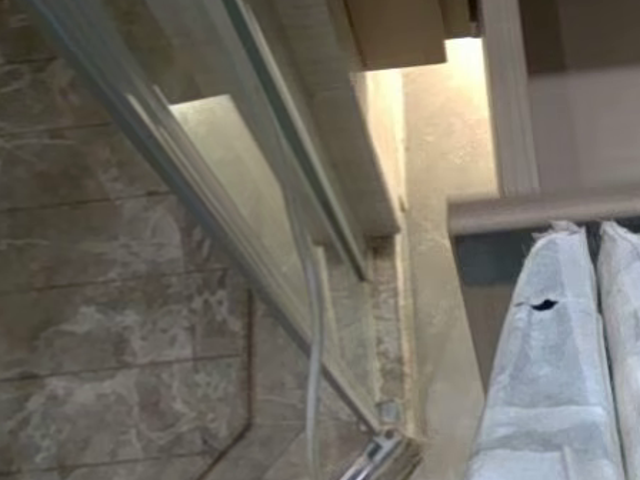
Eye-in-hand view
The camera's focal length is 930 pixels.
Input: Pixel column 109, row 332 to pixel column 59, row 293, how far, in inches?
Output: Around 2.3 inches
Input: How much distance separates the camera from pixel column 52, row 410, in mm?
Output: Around 772 millimeters
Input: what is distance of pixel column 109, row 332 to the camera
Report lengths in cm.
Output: Around 79.6 centimeters
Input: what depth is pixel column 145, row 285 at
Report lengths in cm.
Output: Around 81.1 centimeters
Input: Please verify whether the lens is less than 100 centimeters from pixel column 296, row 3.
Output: Yes
